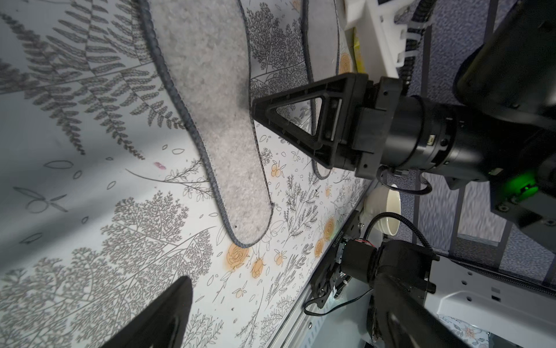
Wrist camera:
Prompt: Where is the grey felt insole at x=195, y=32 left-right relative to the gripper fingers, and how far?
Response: left: 6cm

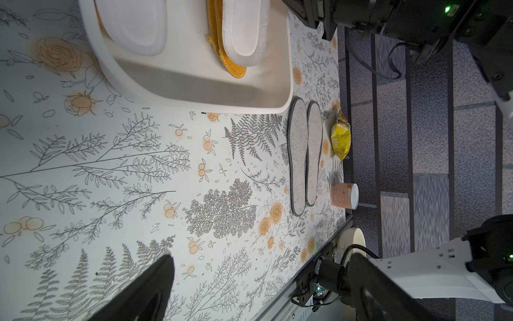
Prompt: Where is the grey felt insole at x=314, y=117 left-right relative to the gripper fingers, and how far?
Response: right: 15cm

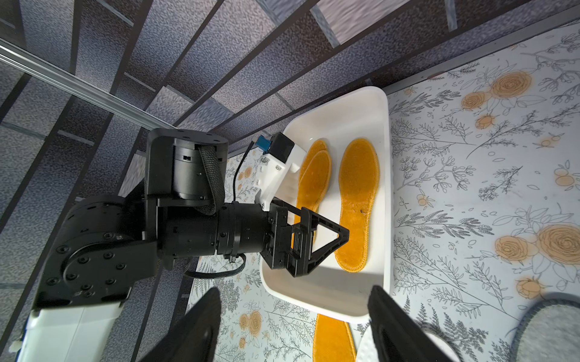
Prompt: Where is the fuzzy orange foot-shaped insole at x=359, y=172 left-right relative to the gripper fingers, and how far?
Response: right: 12cm

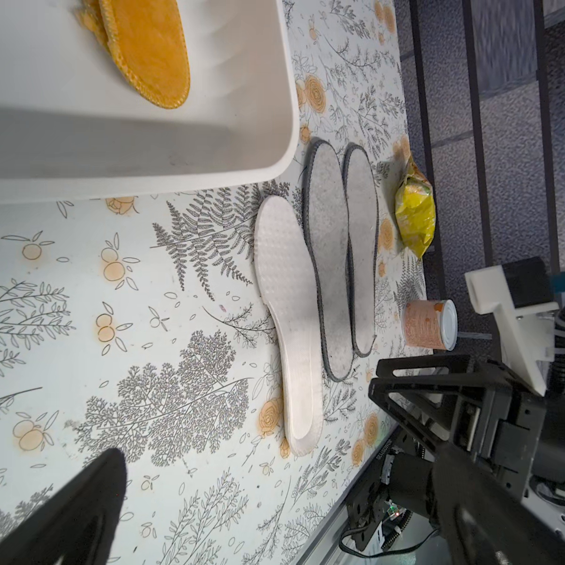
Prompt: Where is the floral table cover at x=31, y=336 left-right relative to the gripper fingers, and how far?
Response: left: 13cm

